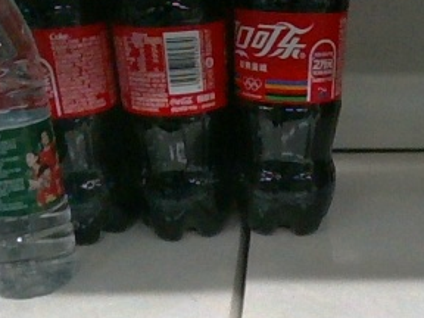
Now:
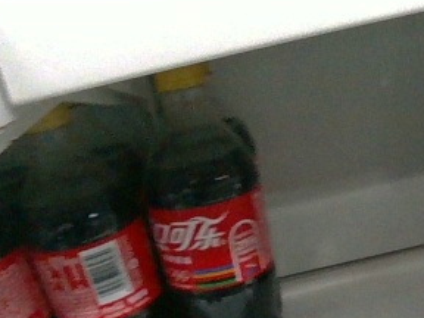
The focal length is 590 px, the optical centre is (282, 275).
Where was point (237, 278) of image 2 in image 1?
[307, 98]
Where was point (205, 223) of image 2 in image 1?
[291, 30]
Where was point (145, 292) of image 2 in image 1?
[213, 96]
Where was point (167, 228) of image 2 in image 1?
[251, 31]
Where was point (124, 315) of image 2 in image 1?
[189, 112]
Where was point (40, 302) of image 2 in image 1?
[110, 85]
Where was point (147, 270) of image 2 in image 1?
[219, 76]
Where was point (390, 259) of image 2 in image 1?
out of view
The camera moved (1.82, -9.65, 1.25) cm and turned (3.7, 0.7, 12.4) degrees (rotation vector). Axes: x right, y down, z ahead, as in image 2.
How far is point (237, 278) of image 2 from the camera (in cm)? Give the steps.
Same point in image 1: (307, 98)
Lens distortion: small
Corrected for the turn = (307, 98) rotated by (-3.7, -0.7, -12.4) degrees = (266, 138)
Disparity in y = 138 − 278 = -140 px
Pixels from centre = 138 − 275 = -137 px
Depth = (focal length × move down − pixels from centre × move ahead) / disparity = (590 × (-9.65) − (-137) × 1.25) / (-140) = (-5693.5 − (-171.25)) / (-140) = -5522.25 / (-140) = 39.4 cm
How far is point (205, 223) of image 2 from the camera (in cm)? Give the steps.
Same point in image 1: (291, 30)
Lens distortion: small
Corrected for the turn = (291, 30) rotated by (-3.7, -0.7, -12.4) degrees = (236, 78)
Disparity in y = 78 − 223 = -145 px
Pixels from centre = 78 − 275 = -197 px
Depth = (focal length × move down − pixels from centre × move ahead) / disparity = (590 × (-9.65) − (-197) × 1.25) / (-145) = (-5693.5 − (-246.25)) / (-145) = -5447.25 / (-145) = 37.6 cm
